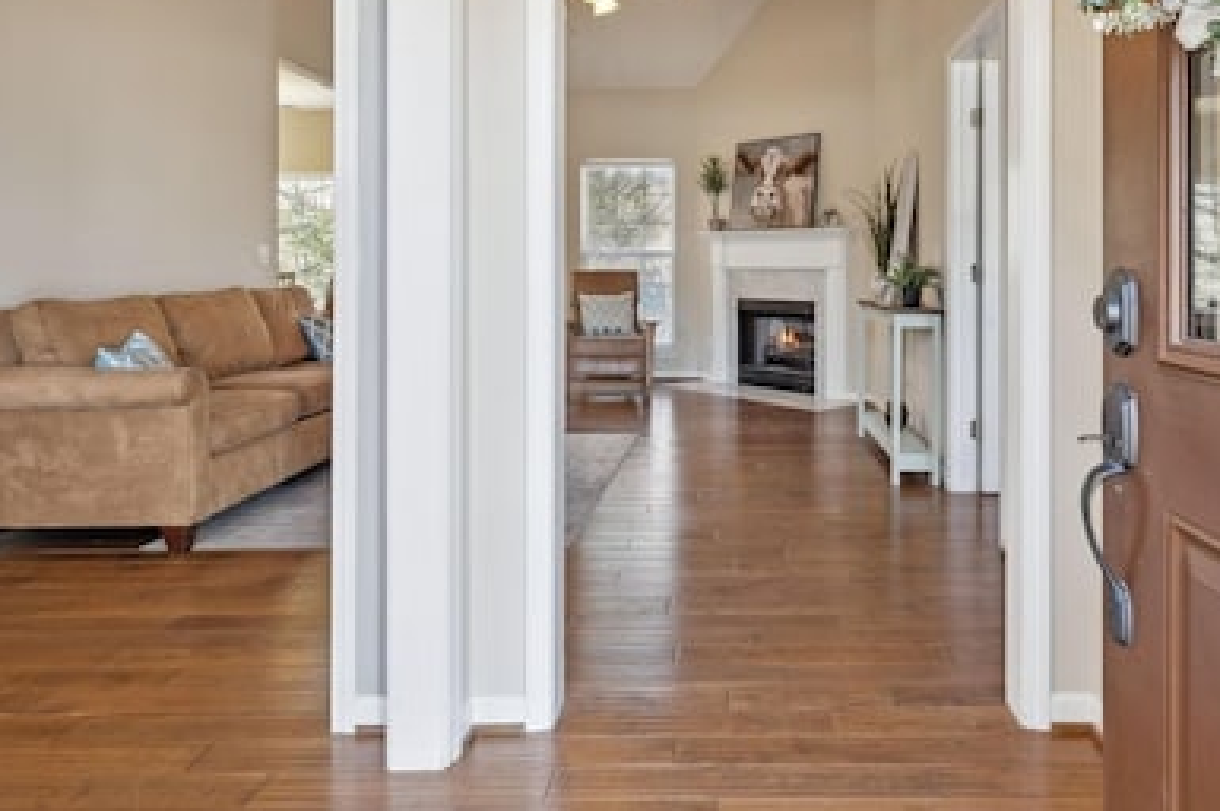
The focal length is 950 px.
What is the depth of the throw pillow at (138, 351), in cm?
391.6
